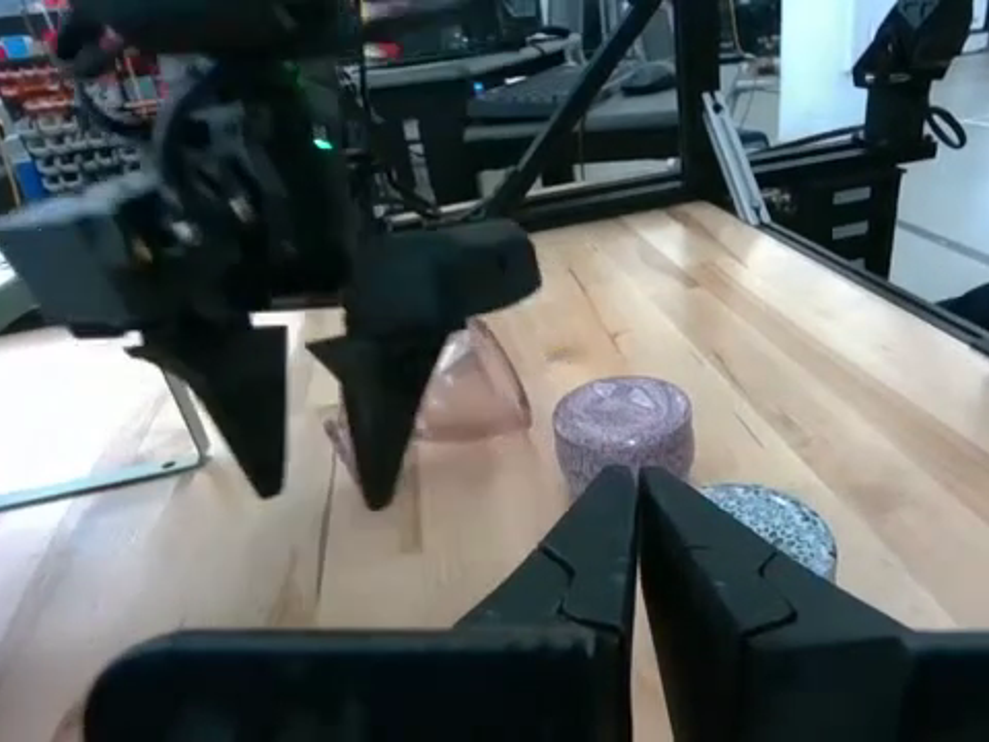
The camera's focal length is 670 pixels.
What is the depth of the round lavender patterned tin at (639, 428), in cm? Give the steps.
Physical size ~ 5.8 cm
Opposite edges: (557, 442), (691, 420)
Size in pixels = sqrt((691 - 557)**2 + (442 - 420)**2) = 136 px
Distance from the camera = focal length * physical size / size in pixels = 670 * 5.8 / 136 = 28.6 cm
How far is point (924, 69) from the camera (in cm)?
72.0
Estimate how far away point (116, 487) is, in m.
0.36
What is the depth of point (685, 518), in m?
0.08
